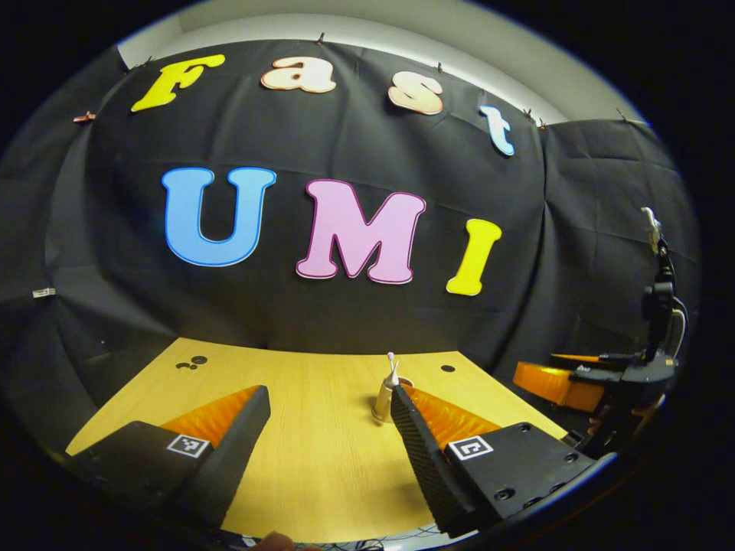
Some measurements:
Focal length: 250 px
The nearer to the camera, of the cup at pixel column 383, row 403 and the surface at column 465, row 249, is the cup at pixel column 383, row 403.
Depth comparison of the surface at column 222, row 125 and the surface at column 266, row 343: the farther is the surface at column 266, row 343.
In the real scene, the surface at column 266, row 343 and the cup at pixel column 383, row 403 are separated by 17.8 in, point to point.
A string stretched from the surface at column 223, row 187 to the surface at column 283, row 298 would measure 16.1 in.
